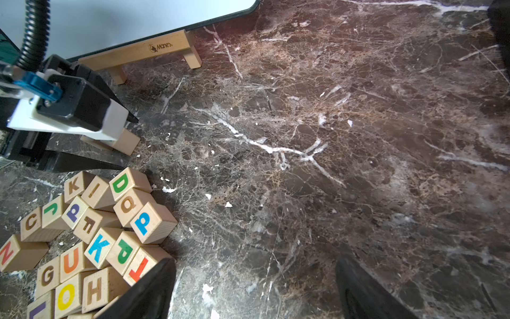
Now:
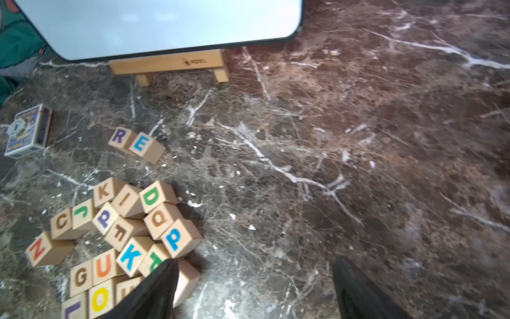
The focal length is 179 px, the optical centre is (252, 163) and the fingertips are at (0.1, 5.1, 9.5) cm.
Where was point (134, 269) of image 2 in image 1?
[102, 260]
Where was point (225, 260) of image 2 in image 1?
[202, 242]
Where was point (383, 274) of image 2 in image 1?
[371, 234]
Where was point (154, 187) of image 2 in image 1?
[124, 173]
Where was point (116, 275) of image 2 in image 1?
[84, 269]
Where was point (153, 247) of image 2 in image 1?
[122, 235]
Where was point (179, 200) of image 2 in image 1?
[154, 187]
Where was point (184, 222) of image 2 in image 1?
[155, 205]
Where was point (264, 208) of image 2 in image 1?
[241, 183]
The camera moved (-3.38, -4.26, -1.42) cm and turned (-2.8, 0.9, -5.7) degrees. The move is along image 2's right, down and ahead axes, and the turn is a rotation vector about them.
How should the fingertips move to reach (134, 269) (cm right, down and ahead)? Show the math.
In image 1: (102, 260)
Lens distortion: small
Without the rotation = (102, 260) rotated by (2.8, -0.9, 5.7) degrees = (92, 235)
Parallax in x = 92 - 134 = -42 px
Pixels from centre = 92 - 252 = -160 px
Depth = (focal length * move right - pixels from centre * move ahead) / parallax = (179 * (-3.38) - (-160) * (-1.42)) / (-42) = (-605.02 - 227.2) / (-42) = -832.22 / (-42) = 19.8 cm
Right of the camera ~ -13.1 cm
Down from the camera ~ 10.9 cm
From the fingertips = (right, down, depth) - fingertips = (-13.1, 10.9, 19.8) - (0.1, 5.1, 9.5) = (-13.2, 5.8, 10.3) cm
Would closing now pinch that exact spot? no
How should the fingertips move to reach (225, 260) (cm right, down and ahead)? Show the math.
In image 1: (202, 242)
Lens distortion: small
Without the rotation = (202, 242) rotated by (2.8, -0.9, 5.7) degrees = (193, 227)
Parallax in y = 227 - 260 = -33 px
Pixels from centre = 227 - 163 = 64 px
Depth = (focal length * move down - pixels from centre * move ahead) / parallax = (179 * (-4.26) - 64 * (-1.42)) / (-33) = (-762.54 - (-90.88)) / (-33) = -671.66 / (-33) = 20.4 cm
Right of the camera ~ -3.1 cm
Down from the camera ~ 10.3 cm
From the fingertips = (right, down, depth) - fingertips = (-3.1, 10.3, 20.4) - (0.1, 5.1, 9.5) = (-3.2, 5.2, 10.9) cm
Would closing now pinch that exact spot? no
